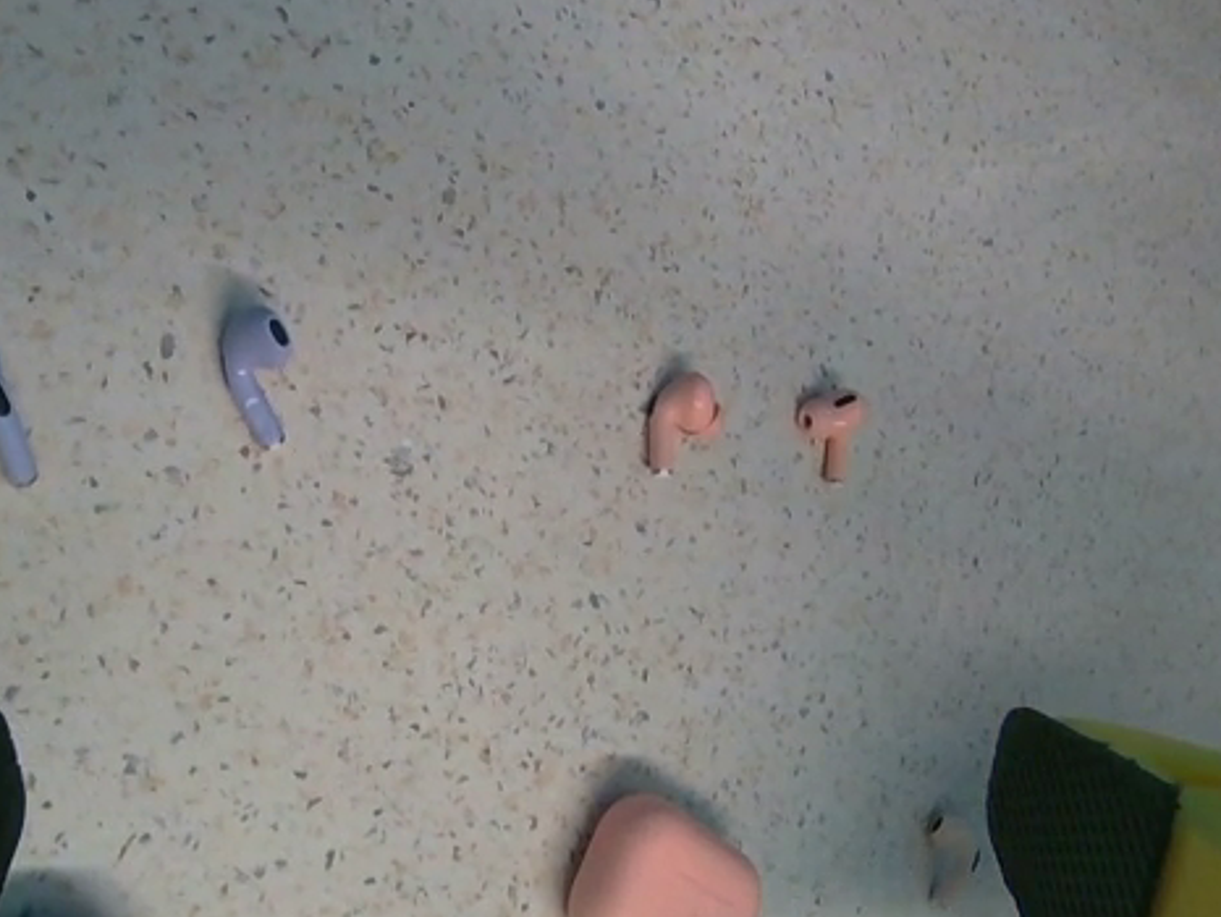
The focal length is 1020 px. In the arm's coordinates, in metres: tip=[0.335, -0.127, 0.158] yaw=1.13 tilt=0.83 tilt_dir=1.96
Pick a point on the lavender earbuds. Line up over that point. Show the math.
Lavender earbuds: pixel (258, 362)
Spot straight below the gripper: (94, 616)
Error right in the image ≈ 0.031 m
Error up in the image ≈ 0.054 m
Image right, in the arm's axes = (cos(yaw), sin(yaw)) = (cos(1.13), sin(1.13)) = (0.427, 0.904)
Image up, in the arm's axes = (-sin(yaw), cos(yaw)) = (-0.904, 0.427)
Move = error right × image right + error up × image up = 0.031 × (0.427, 0.904) + 0.054 × (-0.904, 0.427) = (-0.036, 0.051) m
Goal = tip + move = (0.335, -0.127) + (-0.036, 0.051) = (0.299, -0.076) m
Length of the move = √((-0.036)² + 0.051²) = 0.062 m
Already lined up (within 0.02 m)? 0.062 ≥ 0.02, so no
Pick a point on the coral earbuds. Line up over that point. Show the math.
Coral earbuds: pixel (679, 412)
Spot straight below the gripper: (94, 616)
Error right in the image ≈ 0.159 m
Error up in the image ≈ 0.050 m
Image right, in the arm's axes = (cos(yaw), sin(yaw)) = (cos(1.13), sin(1.13)) = (0.427, 0.904)
Image up, in the arm's axes = (-sin(yaw), cos(yaw)) = (-0.904, 0.427)
Move = error right × image right + error up × image up = 0.159 × (0.427, 0.904) + 0.050 × (-0.904, 0.427) = (0.023, 0.165) m
Goal = tip + move = (0.335, -0.127) + (0.023, 0.165) = (0.358, 0.038) m
Length of the move = √(0.023² + 0.165²) = 0.167 m
Already lined up (within 0.02 m)? 0.167 ≥ 0.02, so no
